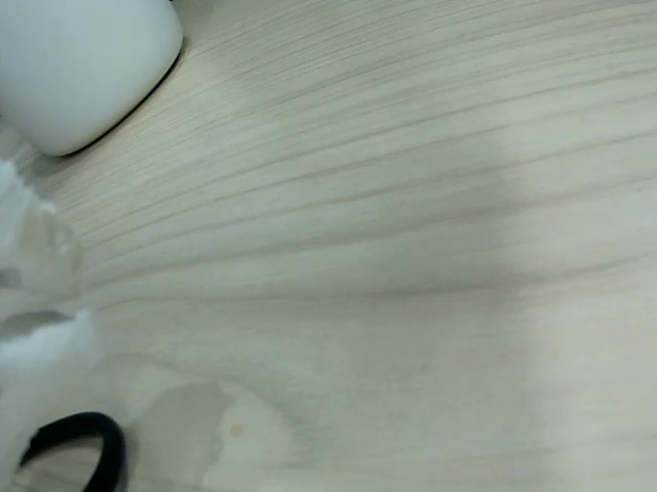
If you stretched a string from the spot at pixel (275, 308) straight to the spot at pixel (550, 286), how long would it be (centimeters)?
approximately 4.3 centimeters

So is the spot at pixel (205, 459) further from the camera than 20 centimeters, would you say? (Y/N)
N

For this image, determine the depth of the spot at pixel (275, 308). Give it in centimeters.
approximately 9.4 centimeters

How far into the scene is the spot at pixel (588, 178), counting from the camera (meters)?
approximately 0.080 meters

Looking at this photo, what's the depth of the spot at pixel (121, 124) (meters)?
approximately 0.194 meters

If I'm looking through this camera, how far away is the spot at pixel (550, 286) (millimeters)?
approximately 73 millimeters

